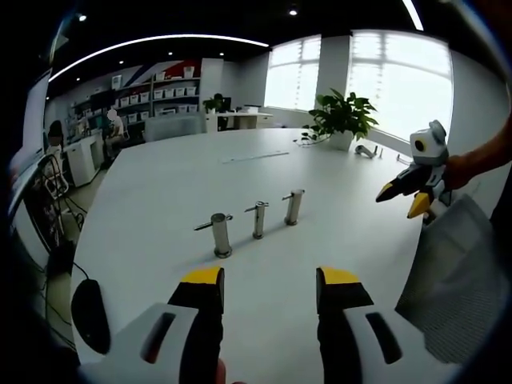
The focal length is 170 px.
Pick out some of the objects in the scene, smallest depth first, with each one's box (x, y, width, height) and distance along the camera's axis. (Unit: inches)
- white desk: [75, 129, 347, 255]; 13.1 in
- green potted plant: [302, 89, 76, 61]; 31.4 in
- green potted plant: [202, 98, 20, 16]; 112.9 in
- white storage bin: [154, 90, 9, 9]; 133.1 in
- white desk: [206, 112, 67, 21]; 137.5 in
- white storage bin: [184, 66, 10, 12]; 139.6 in
- white storage bin: [165, 89, 9, 9]; 139.9 in

